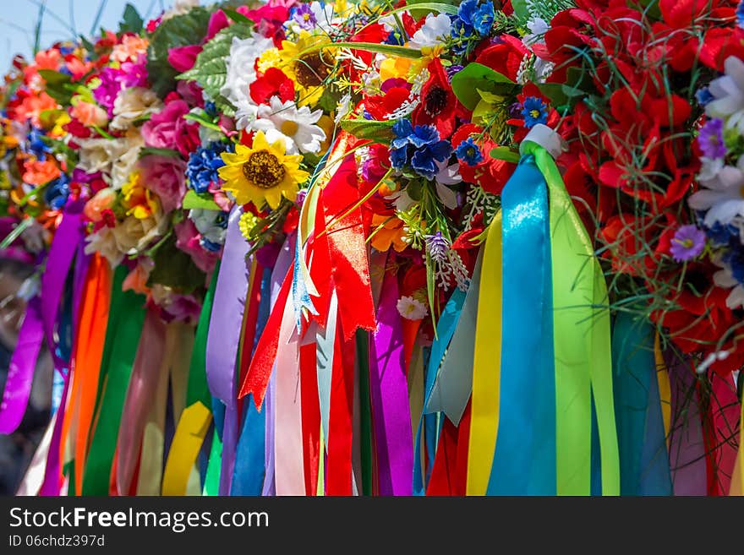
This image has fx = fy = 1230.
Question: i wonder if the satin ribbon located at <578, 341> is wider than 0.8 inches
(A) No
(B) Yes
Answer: B

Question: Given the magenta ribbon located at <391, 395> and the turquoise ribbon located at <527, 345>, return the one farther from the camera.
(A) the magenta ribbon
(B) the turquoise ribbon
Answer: A

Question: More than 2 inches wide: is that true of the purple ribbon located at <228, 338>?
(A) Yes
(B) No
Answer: B

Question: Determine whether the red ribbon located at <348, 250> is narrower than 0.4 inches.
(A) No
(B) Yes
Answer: A

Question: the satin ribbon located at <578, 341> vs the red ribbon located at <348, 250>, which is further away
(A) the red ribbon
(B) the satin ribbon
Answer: A

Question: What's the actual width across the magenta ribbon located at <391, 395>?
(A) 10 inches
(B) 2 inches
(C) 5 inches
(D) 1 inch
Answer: D

